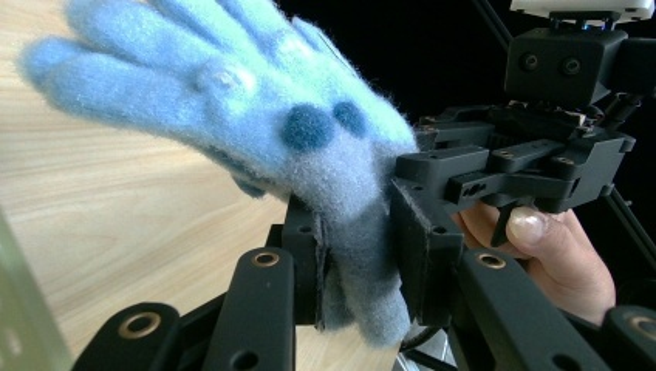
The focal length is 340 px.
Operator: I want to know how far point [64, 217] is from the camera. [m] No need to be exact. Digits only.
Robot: 0.19
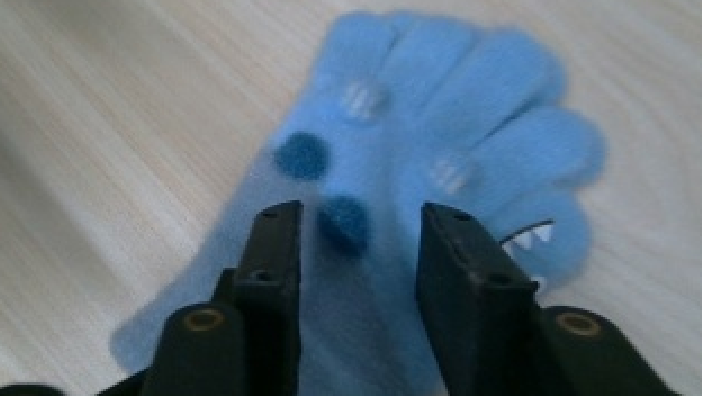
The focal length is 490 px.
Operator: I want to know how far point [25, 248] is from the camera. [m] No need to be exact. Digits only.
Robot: 0.14
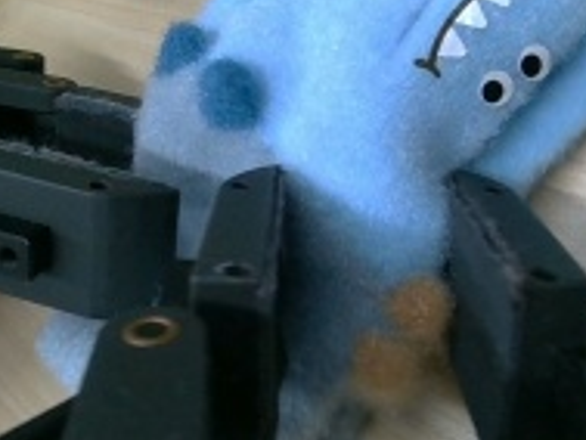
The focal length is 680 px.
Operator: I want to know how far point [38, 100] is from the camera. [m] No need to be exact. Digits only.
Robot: 0.15
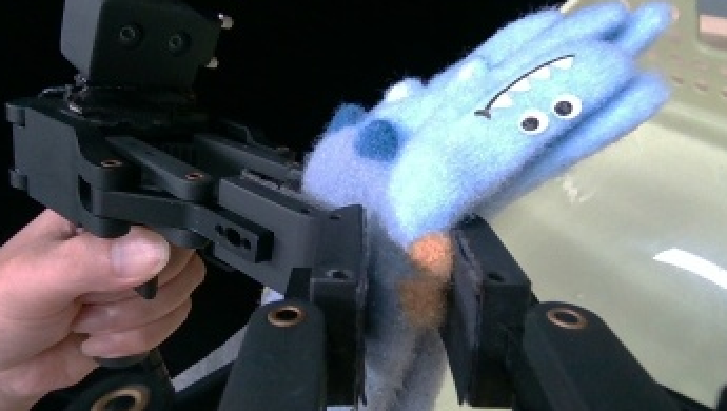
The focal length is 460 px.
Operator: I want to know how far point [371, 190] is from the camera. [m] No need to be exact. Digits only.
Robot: 0.11
